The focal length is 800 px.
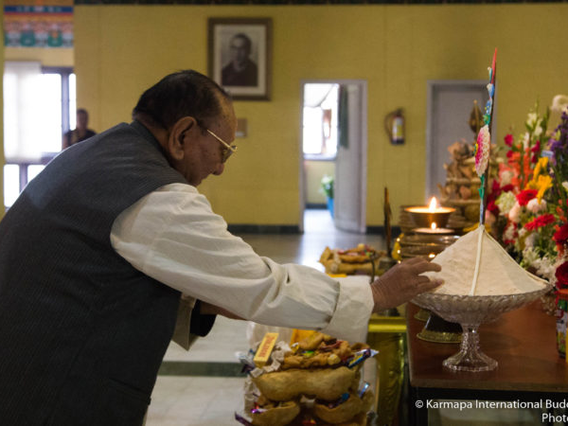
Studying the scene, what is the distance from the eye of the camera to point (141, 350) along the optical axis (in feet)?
5.25

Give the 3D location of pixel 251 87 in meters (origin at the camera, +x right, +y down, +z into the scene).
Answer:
(-0.48, -1.84, 11.79)

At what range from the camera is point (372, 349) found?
9.71ft

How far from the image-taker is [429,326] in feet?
7.30

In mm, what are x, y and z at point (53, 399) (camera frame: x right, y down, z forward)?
(-447, 363, 1563)

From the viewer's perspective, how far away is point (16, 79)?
16.0 metres

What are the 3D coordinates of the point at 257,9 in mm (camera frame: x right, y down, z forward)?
(-381, -2976, 11784)

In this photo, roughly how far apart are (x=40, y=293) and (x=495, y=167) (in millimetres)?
3071

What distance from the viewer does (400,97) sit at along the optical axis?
11684 mm

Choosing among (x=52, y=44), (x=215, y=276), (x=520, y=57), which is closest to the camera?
(x=215, y=276)

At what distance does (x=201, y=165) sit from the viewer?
178 centimetres

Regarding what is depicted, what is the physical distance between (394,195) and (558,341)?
32.7 feet

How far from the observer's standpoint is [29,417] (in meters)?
1.56

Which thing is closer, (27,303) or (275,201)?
(27,303)

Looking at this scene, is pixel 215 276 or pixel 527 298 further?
pixel 527 298

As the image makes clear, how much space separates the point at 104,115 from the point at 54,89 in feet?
15.5

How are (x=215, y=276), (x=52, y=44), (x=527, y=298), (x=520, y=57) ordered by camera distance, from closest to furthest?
(x=215, y=276) < (x=527, y=298) < (x=520, y=57) < (x=52, y=44)

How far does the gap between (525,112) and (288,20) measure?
368cm

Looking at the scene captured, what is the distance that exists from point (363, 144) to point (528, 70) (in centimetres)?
258

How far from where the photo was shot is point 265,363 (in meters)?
2.97

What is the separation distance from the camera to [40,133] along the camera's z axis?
53.7ft

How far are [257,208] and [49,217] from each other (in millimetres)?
10476

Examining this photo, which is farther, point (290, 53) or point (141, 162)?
point (290, 53)
